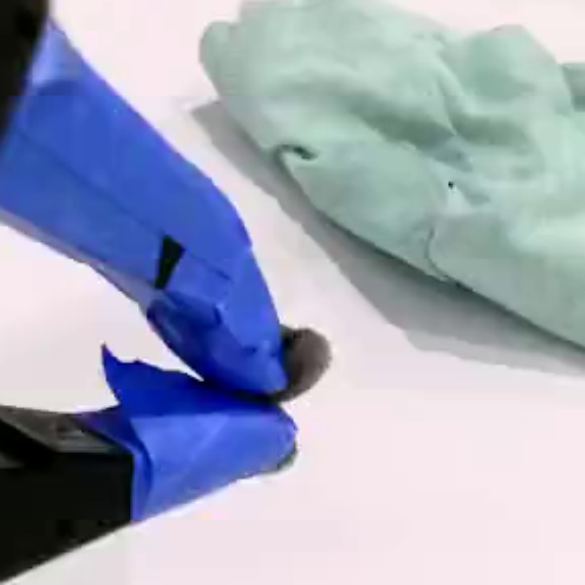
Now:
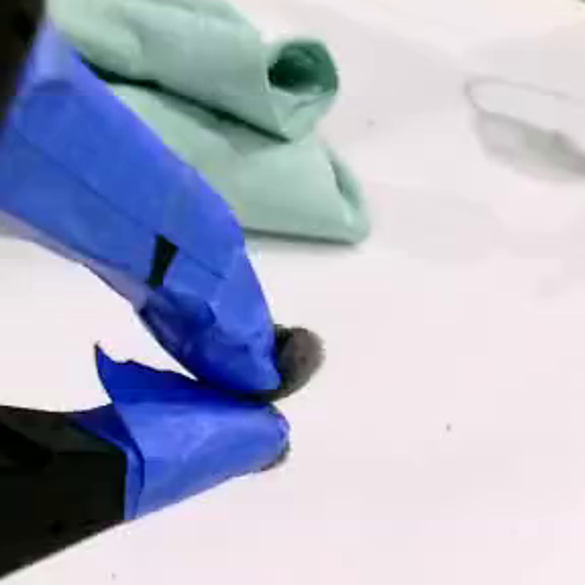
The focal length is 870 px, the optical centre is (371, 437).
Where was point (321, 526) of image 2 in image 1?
out of view
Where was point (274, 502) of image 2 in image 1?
[560, 556]
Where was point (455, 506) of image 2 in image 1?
out of view
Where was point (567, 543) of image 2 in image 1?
out of view
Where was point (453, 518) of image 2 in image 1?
out of view
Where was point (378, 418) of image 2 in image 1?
out of view
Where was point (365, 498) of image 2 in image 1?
out of view
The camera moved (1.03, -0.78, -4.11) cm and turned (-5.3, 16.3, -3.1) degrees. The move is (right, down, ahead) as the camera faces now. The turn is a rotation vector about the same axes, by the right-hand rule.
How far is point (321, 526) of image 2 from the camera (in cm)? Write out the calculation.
Same point in image 1: out of view, so can't triangulate
Estimated depth ≈ 21.4 cm
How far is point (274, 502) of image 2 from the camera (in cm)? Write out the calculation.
Same point in image 1: (560, 556)
Lens distortion: too large to triangulate
Estimated depth ≈ 21.6 cm
